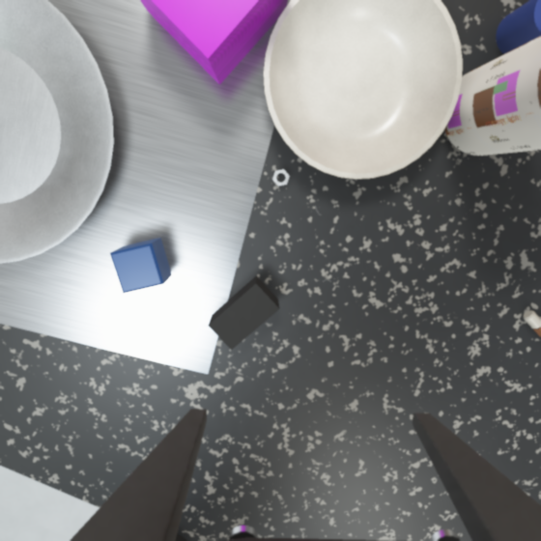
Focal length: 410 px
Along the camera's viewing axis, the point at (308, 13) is 24 centimeters out.
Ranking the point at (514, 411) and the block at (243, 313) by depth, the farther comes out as the point at (514, 411).
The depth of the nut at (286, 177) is 27 centimeters.
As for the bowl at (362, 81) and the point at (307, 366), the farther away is the point at (307, 366).
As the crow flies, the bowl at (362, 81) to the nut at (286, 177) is 8 centimeters.
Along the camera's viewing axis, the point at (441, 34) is 24 centimeters out.
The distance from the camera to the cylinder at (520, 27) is 24 centimeters.
